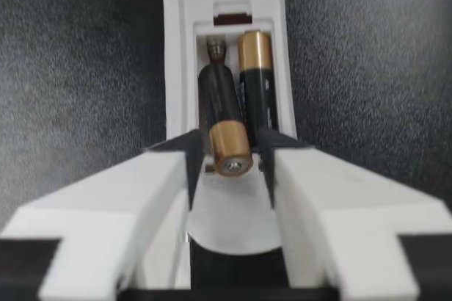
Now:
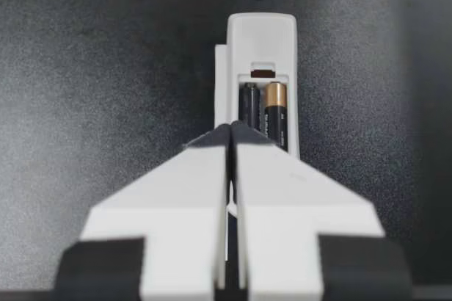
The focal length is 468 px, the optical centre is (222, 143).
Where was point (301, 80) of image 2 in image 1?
[292, 27]
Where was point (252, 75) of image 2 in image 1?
[216, 23]
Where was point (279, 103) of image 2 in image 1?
[261, 65]
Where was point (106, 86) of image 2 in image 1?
[3, 53]
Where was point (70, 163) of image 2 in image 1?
out of view
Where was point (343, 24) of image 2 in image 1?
out of view
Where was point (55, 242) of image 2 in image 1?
out of view
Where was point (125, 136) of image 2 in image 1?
[33, 128]
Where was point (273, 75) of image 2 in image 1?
[249, 21]
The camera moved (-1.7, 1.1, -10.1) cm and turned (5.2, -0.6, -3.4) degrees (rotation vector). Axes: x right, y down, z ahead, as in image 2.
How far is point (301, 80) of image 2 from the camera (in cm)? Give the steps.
In image 1: (292, 27)
Lens distortion: small
Without the rotation = (292, 27) rotated by (-5.2, 0.6, 3.4) degrees = (301, 75)
Shift in y = 75 - 80 = -5 px, too small to triangulate
Estimated depth ~ 32.0 cm
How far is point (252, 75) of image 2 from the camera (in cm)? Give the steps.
In image 1: (216, 23)
Lens distortion: small
Without the rotation = (216, 23) rotated by (-5.2, 0.6, 3.4) degrees = (227, 67)
Shift in x = 227 - 252 = -25 px
Pixels from centre = 227 - 222 = 5 px
Depth = (focal length * move right - pixels from centre * move ahead) / shift = (468 * (-1.7) - 5 * (-10.1)) / (-25) = (-795.6 - (-50.5)) / (-25) = -745.1 / (-25) = 29.8 cm
